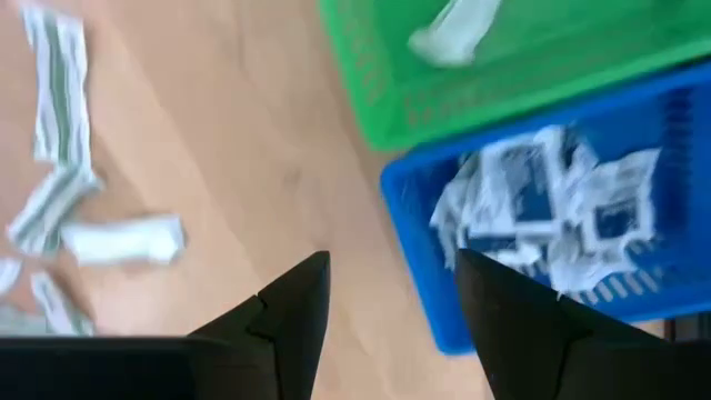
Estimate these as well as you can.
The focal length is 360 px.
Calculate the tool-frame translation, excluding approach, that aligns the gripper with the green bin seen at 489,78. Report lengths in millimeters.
Right 51 millimeters, up 51 millimeters.
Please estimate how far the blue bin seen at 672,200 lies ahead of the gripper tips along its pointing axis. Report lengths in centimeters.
9 centimeters.
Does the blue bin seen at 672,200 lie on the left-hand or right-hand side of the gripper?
Right.
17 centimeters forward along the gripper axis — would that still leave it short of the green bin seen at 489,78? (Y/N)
N.
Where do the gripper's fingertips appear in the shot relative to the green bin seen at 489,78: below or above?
Below.
